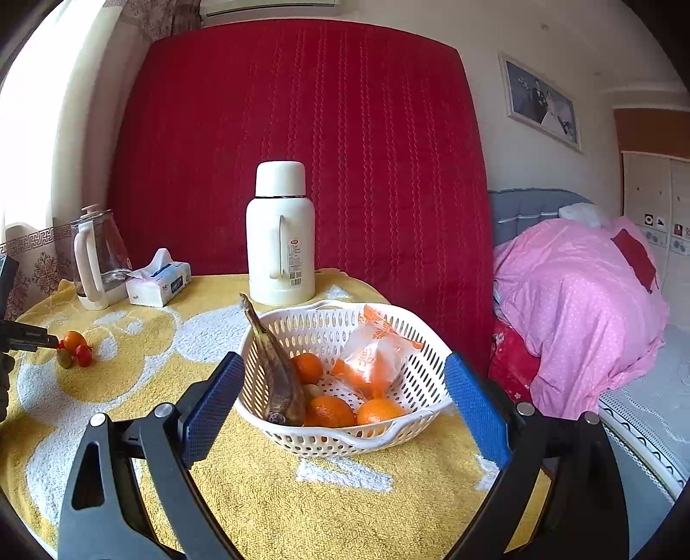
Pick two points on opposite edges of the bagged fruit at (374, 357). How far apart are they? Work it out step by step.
Actual size ~ 5.8 cm
Opposite edges: (348, 339), (398, 374)
Size in the image = sqrt((398 - 348)**2 + (374 - 339)**2) = 61 px
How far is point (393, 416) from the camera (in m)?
0.18
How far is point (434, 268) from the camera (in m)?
1.02
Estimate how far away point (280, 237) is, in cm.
38.1
